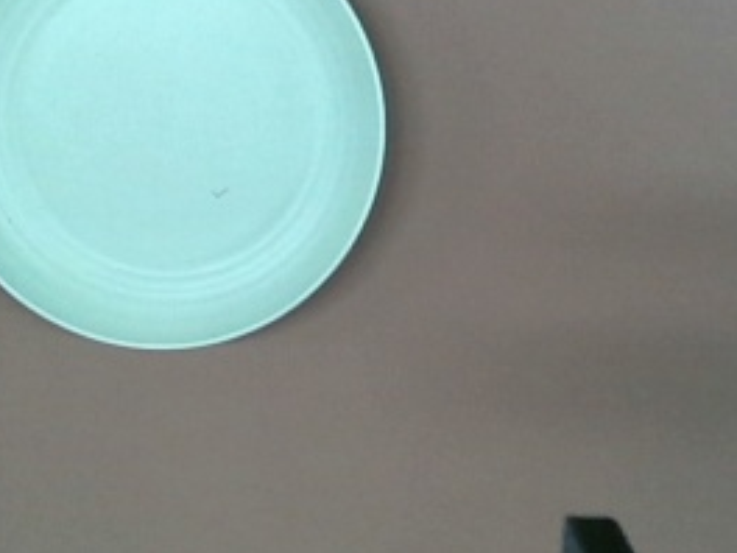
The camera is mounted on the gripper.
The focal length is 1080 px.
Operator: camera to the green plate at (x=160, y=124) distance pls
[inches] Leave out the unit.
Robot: 21
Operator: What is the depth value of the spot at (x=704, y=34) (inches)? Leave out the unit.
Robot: 21
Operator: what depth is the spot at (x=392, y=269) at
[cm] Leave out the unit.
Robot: 57
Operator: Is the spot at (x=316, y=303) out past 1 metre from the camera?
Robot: no
